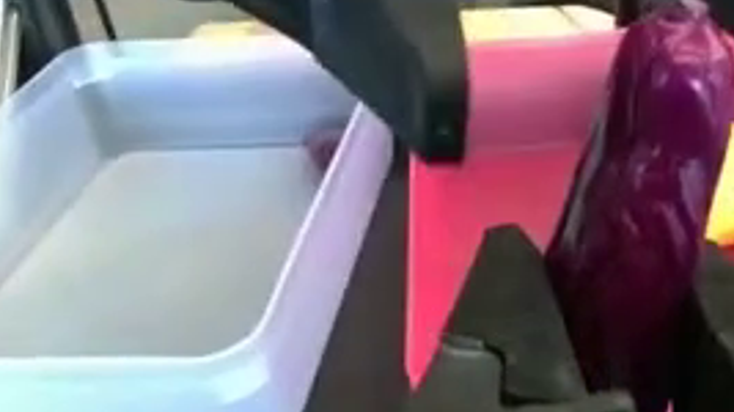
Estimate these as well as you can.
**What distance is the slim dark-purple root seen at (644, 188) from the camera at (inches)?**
3.7 in

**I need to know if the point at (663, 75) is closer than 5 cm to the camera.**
no

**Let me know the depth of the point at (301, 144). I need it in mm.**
561 mm

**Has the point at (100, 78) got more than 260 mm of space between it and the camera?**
yes

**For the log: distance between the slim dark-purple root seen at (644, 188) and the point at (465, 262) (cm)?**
34.7 cm

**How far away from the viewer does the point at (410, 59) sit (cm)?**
9.7 cm

